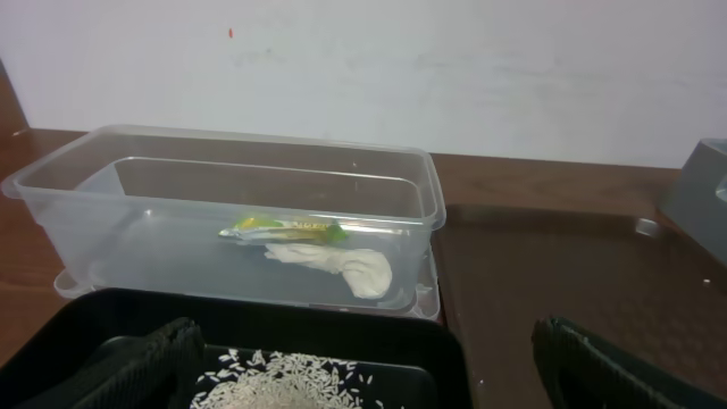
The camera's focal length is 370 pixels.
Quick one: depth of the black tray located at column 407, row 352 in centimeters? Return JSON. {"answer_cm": 26.7}
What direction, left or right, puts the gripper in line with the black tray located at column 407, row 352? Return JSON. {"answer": "right"}
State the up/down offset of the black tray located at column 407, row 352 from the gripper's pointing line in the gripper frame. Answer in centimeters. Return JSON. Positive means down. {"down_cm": 14.1}
